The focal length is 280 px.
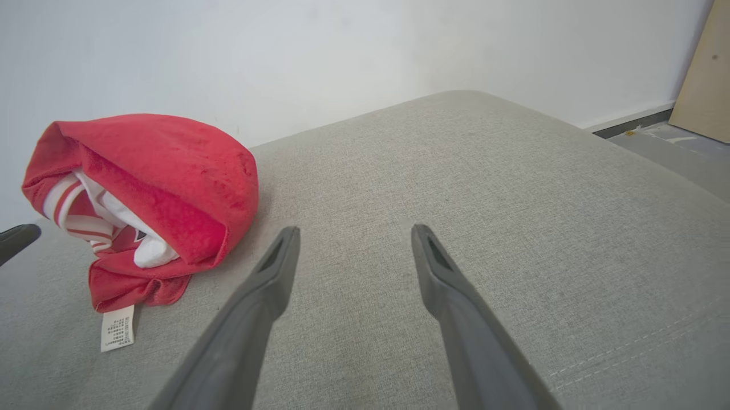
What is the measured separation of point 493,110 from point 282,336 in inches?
15.73

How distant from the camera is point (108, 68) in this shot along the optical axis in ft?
1.686

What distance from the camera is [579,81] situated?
2.352 ft

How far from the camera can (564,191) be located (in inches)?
9.46

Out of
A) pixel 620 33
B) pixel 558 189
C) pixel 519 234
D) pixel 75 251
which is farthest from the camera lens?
pixel 620 33

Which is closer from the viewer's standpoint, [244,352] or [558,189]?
[244,352]

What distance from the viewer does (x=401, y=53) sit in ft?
1.994

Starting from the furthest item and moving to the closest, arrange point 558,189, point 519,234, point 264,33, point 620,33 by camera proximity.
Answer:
point 620,33
point 264,33
point 558,189
point 519,234

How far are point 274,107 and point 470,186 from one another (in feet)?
1.700

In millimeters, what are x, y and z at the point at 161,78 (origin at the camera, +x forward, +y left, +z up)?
(543, 414, 298)

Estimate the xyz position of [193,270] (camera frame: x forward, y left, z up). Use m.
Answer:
(0.228, 0.144, -0.037)

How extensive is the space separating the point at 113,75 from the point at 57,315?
516 millimetres

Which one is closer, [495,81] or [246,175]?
[246,175]

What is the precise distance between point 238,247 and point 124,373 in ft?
0.415

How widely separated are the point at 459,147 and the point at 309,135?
0.830 feet

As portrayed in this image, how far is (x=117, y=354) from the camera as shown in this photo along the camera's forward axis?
0.691 feet

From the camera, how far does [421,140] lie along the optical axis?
1.152ft

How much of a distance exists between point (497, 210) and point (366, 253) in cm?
11.8

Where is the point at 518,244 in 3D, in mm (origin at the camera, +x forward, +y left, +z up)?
(213, -117, -13)

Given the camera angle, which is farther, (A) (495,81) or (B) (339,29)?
(A) (495,81)

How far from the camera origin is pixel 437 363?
167 mm

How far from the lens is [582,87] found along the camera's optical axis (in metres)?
0.729

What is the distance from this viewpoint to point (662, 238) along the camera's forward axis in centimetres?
19.3
